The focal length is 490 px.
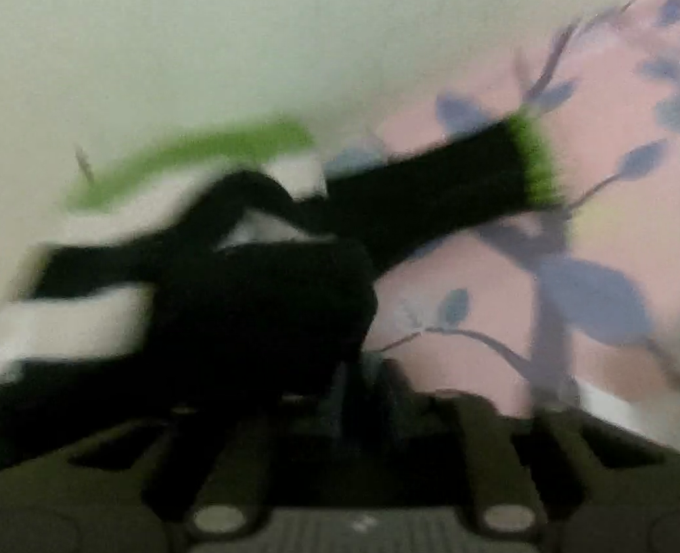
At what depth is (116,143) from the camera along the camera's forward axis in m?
0.28

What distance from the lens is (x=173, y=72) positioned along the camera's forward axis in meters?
0.25

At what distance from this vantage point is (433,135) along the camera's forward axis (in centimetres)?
24.2

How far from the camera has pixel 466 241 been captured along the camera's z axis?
204 millimetres

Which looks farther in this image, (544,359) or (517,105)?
(517,105)

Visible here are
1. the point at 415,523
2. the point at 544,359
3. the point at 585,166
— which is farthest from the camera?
the point at 585,166

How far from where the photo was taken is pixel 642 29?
0.656 feet

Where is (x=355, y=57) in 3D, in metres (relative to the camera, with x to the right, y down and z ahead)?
(0.008, -0.121, 0.255)

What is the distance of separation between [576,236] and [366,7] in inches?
6.20

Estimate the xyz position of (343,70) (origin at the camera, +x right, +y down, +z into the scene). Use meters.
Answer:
(0.002, -0.116, 0.261)

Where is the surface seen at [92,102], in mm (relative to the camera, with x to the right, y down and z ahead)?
(-147, -101, 253)

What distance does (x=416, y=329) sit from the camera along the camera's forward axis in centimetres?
19.7

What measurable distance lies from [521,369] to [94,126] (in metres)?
0.27

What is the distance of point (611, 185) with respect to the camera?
0.573 ft

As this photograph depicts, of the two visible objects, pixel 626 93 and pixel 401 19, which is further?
pixel 401 19

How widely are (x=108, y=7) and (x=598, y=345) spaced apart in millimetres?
271

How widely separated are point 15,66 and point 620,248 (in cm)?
31.8

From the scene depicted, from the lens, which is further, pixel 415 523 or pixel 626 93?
pixel 626 93

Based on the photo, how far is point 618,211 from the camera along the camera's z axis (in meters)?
0.17

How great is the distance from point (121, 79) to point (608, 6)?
0.918ft

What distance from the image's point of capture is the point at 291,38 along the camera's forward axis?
0.24 m

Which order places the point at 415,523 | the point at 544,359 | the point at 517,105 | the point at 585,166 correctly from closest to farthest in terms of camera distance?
the point at 415,523, the point at 544,359, the point at 585,166, the point at 517,105

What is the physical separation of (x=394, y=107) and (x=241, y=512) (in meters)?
0.25
